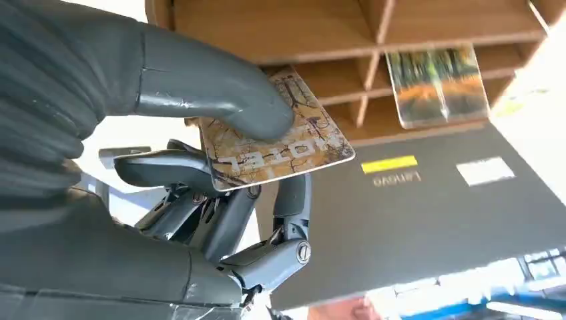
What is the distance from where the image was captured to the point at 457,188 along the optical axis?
0.356 meters

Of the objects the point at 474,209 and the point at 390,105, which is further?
the point at 474,209

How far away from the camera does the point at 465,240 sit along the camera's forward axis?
12.45 inches

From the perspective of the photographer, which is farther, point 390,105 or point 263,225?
point 263,225

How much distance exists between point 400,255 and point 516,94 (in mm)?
414

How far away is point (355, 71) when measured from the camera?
0.574 feet

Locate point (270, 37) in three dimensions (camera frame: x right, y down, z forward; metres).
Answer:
(-0.006, -0.062, 0.144)

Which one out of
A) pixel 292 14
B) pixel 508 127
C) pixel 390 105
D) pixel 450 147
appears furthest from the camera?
pixel 508 127

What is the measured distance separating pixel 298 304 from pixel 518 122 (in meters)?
0.602

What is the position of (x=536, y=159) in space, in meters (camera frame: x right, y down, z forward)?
(0.498, -0.006, 0.562)

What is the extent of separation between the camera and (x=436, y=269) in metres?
0.299

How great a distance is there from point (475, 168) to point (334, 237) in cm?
21.3

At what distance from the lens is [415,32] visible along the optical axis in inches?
6.21

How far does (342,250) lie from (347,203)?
0.059 metres

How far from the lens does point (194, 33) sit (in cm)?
14.1

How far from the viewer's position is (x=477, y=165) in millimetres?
375

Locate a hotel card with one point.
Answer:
(274, 150)

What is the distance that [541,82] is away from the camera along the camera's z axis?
484 millimetres
